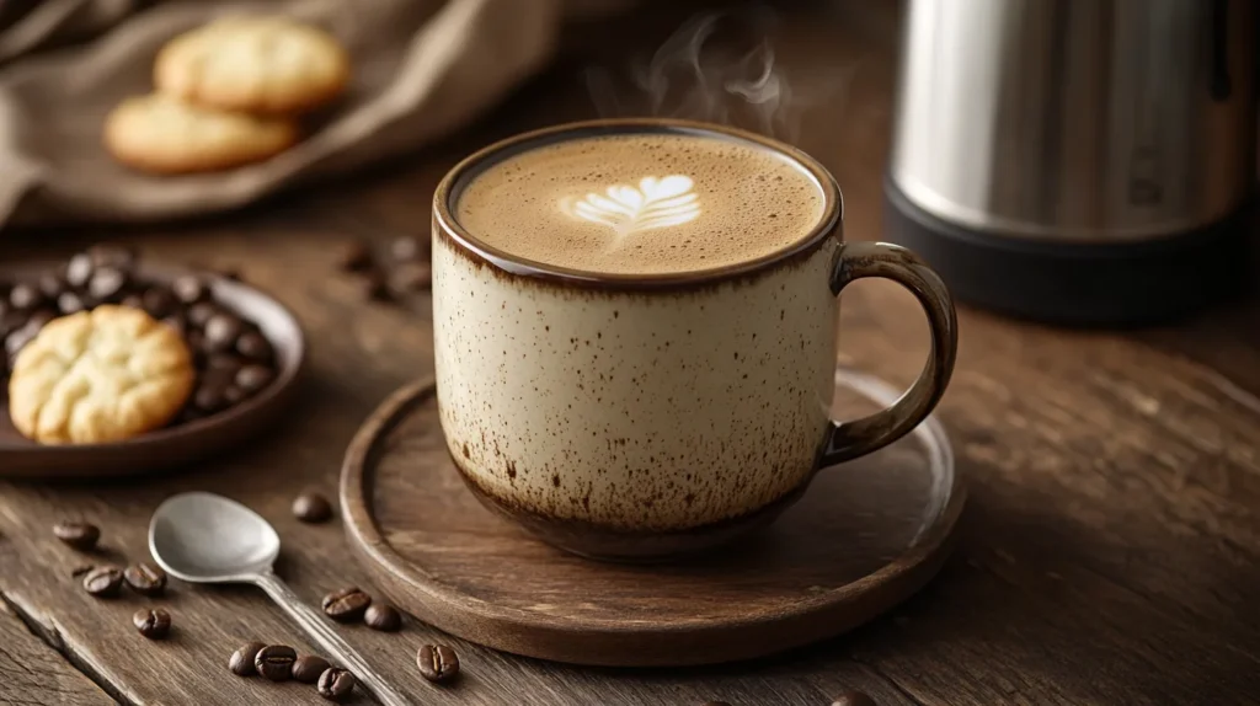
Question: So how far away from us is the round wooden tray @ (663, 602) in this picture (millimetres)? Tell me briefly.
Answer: The round wooden tray @ (663, 602) sits 487 mm from the camera.

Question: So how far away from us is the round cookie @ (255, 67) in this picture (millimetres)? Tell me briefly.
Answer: The round cookie @ (255, 67) sits 712 mm from the camera.

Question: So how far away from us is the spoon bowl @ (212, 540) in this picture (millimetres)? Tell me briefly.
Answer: The spoon bowl @ (212, 540) sits 525 mm from the camera.

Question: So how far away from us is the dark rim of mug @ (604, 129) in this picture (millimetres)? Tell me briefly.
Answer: The dark rim of mug @ (604, 129) sits 520 mm from the camera.

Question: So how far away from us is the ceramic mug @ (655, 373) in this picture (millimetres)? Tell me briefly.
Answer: The ceramic mug @ (655, 373) sits 463 mm from the camera.

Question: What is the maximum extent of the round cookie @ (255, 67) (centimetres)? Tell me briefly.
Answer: In real life, the round cookie @ (255, 67) is about 6.3 cm long.

